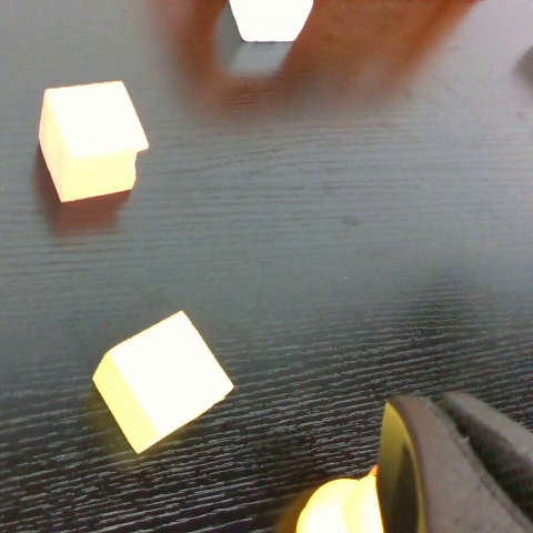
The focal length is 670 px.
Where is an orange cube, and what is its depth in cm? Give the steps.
Position in the image: (89, 139)
Edges: (83, 84), (103, 194)
Apparent span = sqrt((103 - 83)**2 + (194 - 84)**2) = 112 px
Real span ~ 5.1 cm
Depth = focal length * real span / apparent span = 670 * 5.1 / 112 = 30.5 cm
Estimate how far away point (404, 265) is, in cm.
35.7
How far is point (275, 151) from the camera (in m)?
0.371
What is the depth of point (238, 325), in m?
0.313
